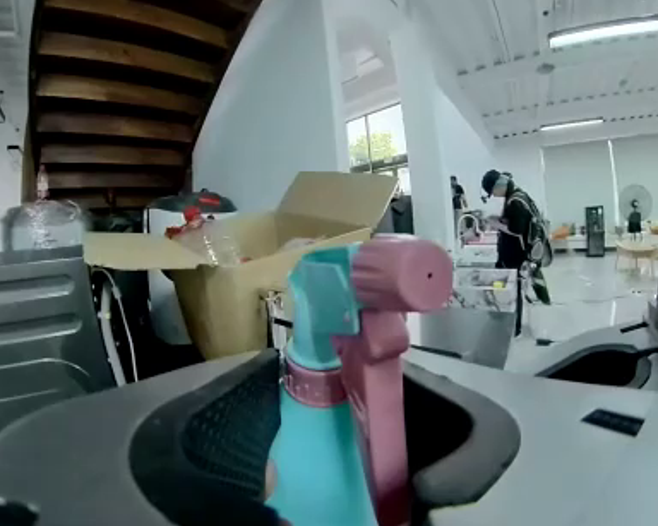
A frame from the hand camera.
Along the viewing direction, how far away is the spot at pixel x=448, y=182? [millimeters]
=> Around 1680 mm.
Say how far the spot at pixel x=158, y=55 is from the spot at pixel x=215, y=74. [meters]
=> Around 0.416 m.
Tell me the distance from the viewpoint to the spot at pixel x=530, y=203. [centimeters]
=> Around 178.2 cm.
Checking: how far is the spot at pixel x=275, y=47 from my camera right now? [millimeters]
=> Around 1201 mm.
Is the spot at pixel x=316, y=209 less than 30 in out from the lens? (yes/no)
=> No.
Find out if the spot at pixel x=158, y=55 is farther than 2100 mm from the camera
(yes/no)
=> No.
